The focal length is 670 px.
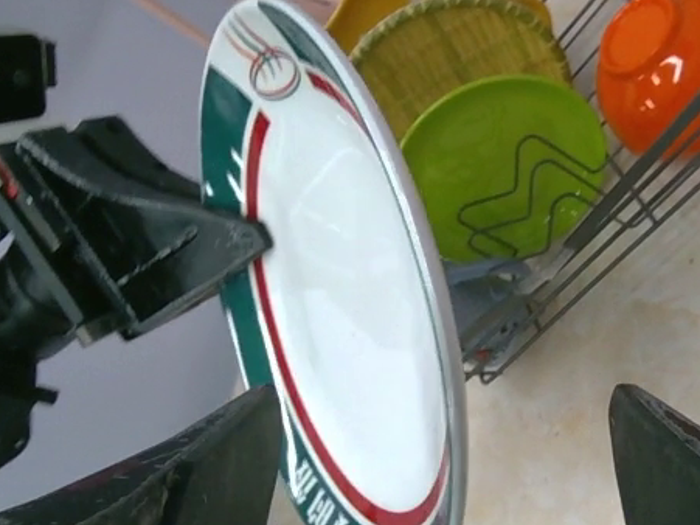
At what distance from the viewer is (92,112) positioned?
88.1cm

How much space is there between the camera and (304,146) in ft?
0.78

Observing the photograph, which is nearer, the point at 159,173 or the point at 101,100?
the point at 159,173

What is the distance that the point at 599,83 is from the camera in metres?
0.41

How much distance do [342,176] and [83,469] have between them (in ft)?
2.52

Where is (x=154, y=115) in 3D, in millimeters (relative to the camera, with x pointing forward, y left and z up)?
(917, 242, 184)

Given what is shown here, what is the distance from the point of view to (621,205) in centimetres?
36.1

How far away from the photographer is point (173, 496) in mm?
93

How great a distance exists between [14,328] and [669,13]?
0.39 m

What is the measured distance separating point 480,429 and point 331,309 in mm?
301

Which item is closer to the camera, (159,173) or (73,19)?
(159,173)

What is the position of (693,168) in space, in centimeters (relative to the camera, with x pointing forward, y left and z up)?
(40.2, -21.8, 6.1)

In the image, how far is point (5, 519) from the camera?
0.08m

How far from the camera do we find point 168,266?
31.9cm

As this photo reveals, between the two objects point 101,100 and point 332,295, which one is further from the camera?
point 101,100

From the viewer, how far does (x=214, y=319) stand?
0.94m

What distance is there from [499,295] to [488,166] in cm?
8.6

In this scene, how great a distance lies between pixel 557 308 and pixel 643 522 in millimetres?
376

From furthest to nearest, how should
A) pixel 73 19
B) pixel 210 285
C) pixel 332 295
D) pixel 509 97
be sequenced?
pixel 73 19
pixel 509 97
pixel 210 285
pixel 332 295

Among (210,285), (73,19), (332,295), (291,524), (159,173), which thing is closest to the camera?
(332,295)

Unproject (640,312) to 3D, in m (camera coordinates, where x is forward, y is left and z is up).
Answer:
(0.415, -0.190, -0.033)

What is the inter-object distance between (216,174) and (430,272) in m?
0.17

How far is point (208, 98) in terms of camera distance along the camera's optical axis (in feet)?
0.88
